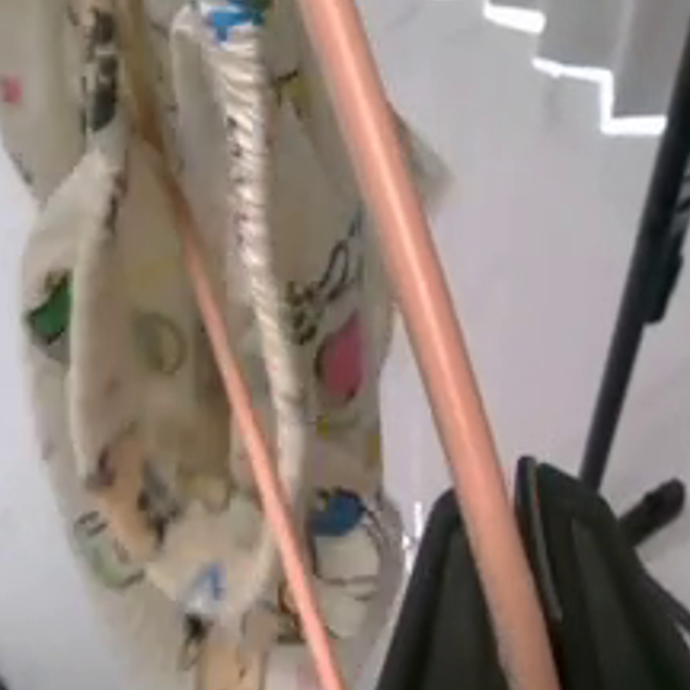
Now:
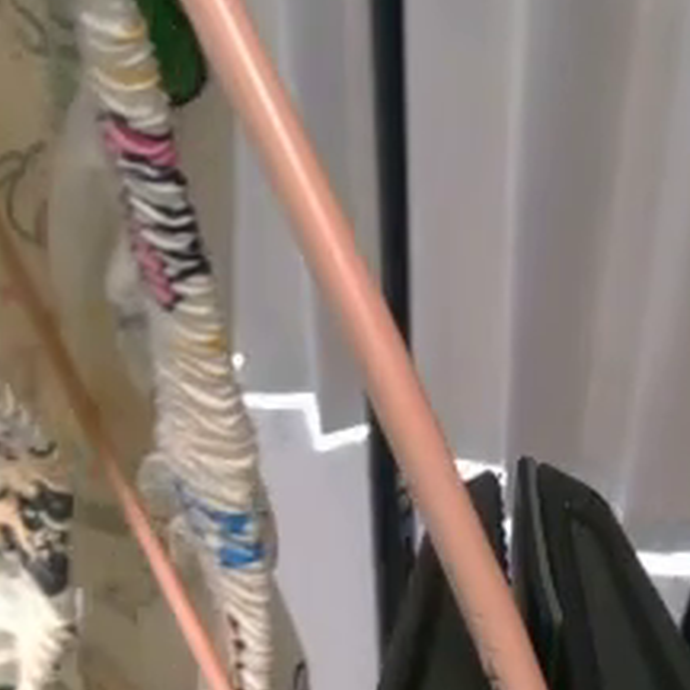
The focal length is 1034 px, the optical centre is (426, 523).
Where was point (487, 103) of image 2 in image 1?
out of view
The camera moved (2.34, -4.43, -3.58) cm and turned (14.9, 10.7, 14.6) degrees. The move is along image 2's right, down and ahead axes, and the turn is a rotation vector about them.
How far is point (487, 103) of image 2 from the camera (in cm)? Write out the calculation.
Same point in image 1: out of view, so can't triangulate
Depth by eye ≈ 135.1 cm
